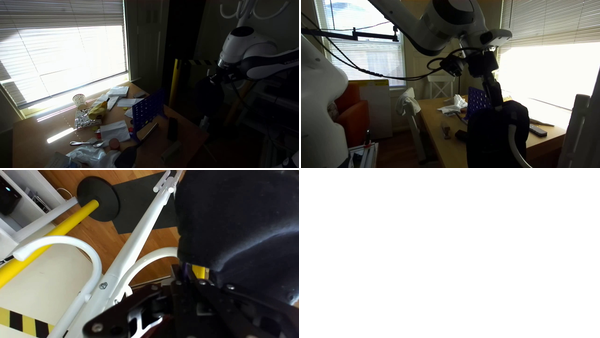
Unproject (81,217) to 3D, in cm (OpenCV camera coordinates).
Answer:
(-51.4, -28.1, 127.7)

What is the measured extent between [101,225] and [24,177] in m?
0.65

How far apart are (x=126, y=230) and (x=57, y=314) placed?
3.134 ft

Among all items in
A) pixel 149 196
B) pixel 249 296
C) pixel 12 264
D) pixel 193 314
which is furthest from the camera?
pixel 149 196

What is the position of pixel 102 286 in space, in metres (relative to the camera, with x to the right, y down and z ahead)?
(-0.078, 0.050, 0.277)

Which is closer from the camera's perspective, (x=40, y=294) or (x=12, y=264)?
(x=12, y=264)

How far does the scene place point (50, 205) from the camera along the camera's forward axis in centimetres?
139.5

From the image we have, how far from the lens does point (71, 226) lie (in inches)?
46.28

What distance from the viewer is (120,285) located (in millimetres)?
280

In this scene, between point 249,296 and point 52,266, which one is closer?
point 249,296

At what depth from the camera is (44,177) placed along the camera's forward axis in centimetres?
131.1

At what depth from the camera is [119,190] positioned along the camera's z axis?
130.8cm

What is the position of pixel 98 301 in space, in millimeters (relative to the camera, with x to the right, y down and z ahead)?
(-80, 71, 262)

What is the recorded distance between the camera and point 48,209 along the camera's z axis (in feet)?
4.53

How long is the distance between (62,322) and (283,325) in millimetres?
250

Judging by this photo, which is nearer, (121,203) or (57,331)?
(57,331)

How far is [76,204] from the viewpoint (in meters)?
1.51

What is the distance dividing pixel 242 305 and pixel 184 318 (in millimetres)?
50

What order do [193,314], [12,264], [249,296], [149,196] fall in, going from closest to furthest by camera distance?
[193,314], [249,296], [12,264], [149,196]

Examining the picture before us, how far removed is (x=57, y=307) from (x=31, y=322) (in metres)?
1.04

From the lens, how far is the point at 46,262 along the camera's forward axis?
5.111 ft

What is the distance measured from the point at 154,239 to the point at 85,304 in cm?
129.4

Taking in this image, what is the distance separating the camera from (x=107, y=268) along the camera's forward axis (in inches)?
78.85
